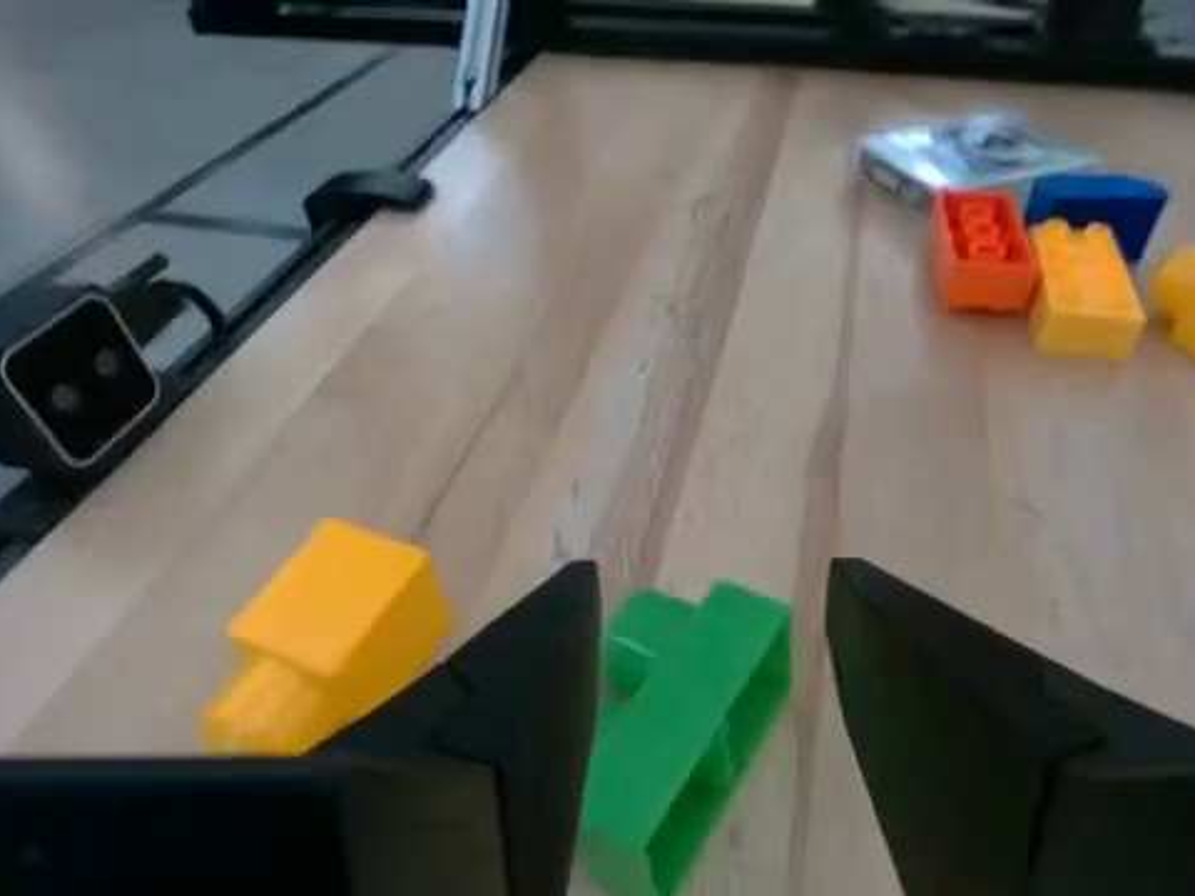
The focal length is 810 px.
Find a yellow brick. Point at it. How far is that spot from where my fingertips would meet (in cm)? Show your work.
Where the fingertips would meet: at (711, 589), depth ≈ 10.9 cm
Yellow brick: at (1086, 322), depth ≈ 28.7 cm
Forward = object depth - fingertip depth = 28.7 - 10.9 = 17.8 cm
Right of the fingertips ≈ 15.2 cm
Down from the fingertips ≈ -6.5 cm
Total distance = sqrt(forward^2 + right^2 + down^2) = sqrt(17.8^2 + 15.2^2 + (-6.5)^2) = 24.3 cm
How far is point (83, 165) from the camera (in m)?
2.267
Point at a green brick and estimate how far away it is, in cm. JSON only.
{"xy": [693, 658], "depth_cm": 16.9}
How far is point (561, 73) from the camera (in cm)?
53.6
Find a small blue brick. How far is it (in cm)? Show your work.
Position in the image: (1119, 200)
Opposite edges: (1037, 183), (1153, 226)
Apparent size = sqrt((1153 - 1037)^2 + (226 - 183)^2) = 124 px
True size ≈ 5.1 cm
Depth = focal length * true size / apparent size = 810 * 5.1 / 124 = 33.3 cm
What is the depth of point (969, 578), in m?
0.224
